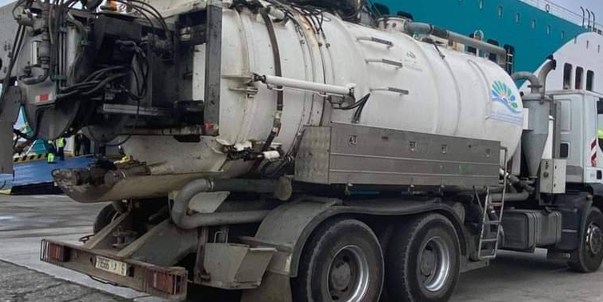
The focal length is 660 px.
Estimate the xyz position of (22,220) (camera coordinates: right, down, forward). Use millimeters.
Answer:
(-6032, 1504, 14808)

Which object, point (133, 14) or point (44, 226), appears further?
point (44, 226)

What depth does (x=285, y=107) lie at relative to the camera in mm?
5632

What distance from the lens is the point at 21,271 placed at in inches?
337

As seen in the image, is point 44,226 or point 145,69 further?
point 44,226

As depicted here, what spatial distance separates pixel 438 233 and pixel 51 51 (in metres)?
4.07

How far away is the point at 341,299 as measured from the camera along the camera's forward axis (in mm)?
5846

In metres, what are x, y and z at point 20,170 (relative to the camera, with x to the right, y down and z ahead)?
(-9.26, 0.62, 22.49)

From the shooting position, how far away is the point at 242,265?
16.9 ft

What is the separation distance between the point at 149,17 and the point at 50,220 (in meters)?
10.9

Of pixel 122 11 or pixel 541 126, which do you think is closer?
pixel 122 11

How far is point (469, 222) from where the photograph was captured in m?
7.57

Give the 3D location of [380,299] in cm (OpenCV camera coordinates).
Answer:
(81, 152, 678)

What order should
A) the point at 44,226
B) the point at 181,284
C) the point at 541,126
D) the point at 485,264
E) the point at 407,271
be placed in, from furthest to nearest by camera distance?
the point at 44,226, the point at 541,126, the point at 485,264, the point at 407,271, the point at 181,284

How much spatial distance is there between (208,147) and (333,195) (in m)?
1.41

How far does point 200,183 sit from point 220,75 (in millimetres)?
892

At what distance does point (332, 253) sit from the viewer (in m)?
5.61

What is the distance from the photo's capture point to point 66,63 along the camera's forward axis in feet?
16.1

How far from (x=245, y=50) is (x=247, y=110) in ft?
1.61

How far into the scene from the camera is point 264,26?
18.4 feet

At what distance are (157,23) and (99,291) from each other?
11.6 ft

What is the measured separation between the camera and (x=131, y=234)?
622 centimetres

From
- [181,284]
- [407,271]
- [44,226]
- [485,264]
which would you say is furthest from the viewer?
[44,226]
